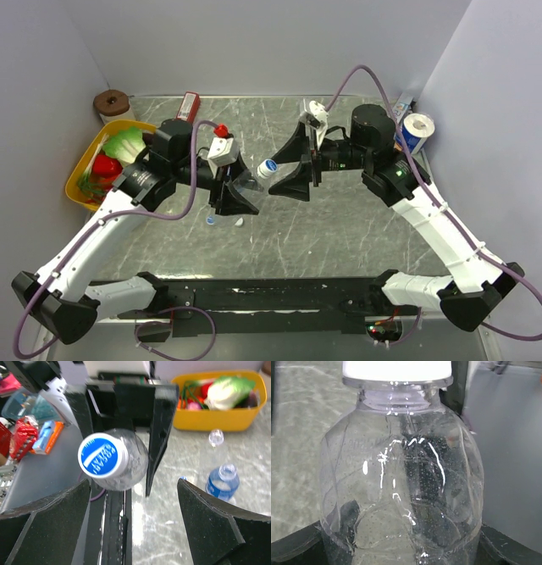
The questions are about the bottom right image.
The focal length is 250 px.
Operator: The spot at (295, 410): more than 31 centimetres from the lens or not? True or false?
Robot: true
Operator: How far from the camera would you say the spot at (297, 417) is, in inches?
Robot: 22.9 inches
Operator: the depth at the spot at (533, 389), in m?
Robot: 0.778 metres
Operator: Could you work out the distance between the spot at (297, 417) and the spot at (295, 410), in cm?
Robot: 2.2 centimetres
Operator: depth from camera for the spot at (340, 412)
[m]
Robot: 0.609 metres
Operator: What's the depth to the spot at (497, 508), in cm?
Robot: 52.9 centimetres
